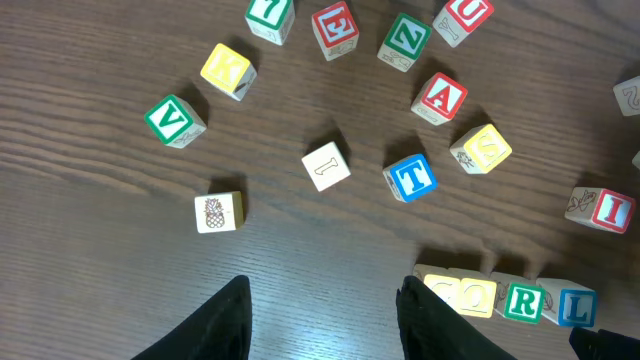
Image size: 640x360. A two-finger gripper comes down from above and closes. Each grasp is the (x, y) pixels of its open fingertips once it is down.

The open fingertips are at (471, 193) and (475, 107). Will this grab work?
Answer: Yes

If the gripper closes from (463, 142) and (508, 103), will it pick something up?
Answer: No

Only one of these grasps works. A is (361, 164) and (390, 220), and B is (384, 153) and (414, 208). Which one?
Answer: B

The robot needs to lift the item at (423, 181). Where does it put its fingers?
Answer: [[378, 192], [432, 163]]

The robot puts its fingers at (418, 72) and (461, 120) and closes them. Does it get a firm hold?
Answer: Yes

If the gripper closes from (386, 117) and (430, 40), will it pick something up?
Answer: No

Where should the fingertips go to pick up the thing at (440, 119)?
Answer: [[407, 86], [458, 119]]

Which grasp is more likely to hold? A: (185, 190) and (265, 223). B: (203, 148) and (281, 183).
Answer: A

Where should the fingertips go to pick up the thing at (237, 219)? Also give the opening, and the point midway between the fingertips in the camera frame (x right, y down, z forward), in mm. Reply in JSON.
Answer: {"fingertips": [[193, 212], [254, 207]], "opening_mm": 53, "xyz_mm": [-85, 25, 280]}

